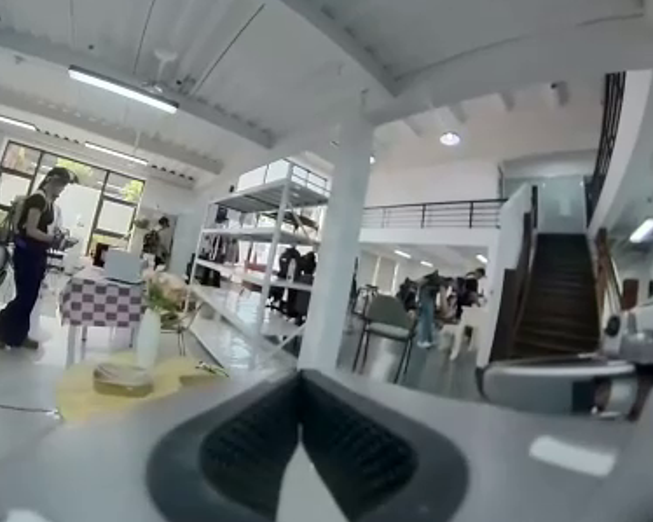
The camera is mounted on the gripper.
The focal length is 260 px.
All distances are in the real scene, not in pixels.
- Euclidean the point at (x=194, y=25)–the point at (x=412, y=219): 7.27 metres
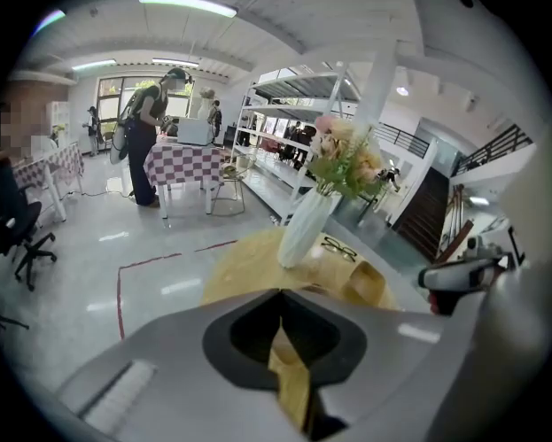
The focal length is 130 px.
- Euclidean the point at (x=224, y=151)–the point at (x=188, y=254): 3.88 metres
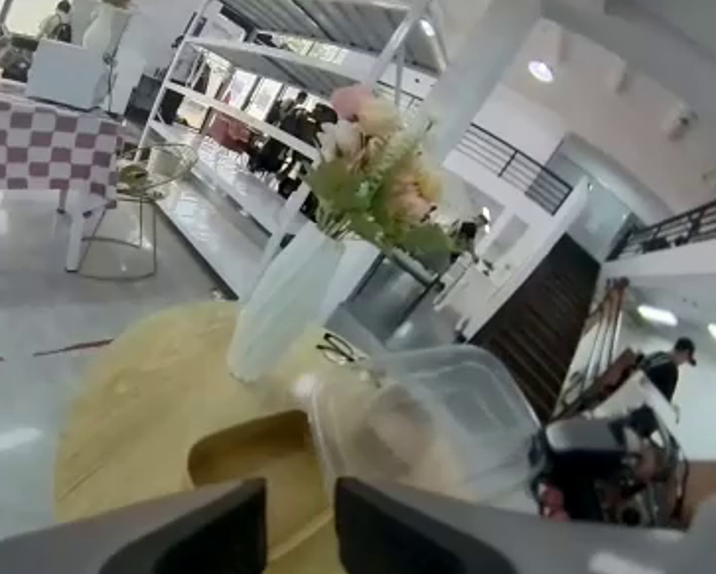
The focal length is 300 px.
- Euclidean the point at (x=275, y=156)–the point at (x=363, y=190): 3.38 metres
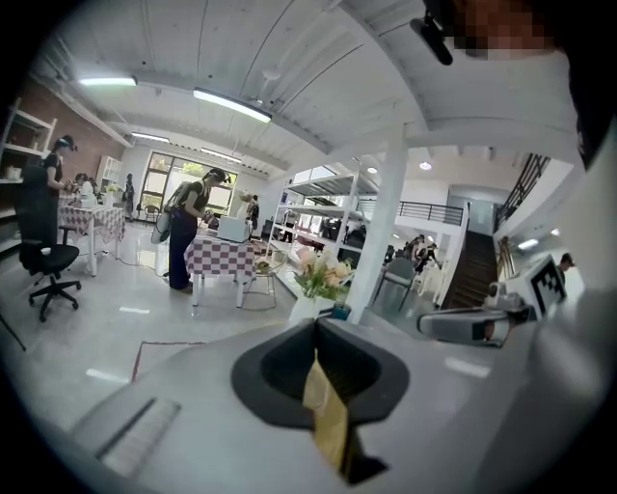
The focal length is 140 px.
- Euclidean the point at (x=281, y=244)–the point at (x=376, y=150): 2.44 metres
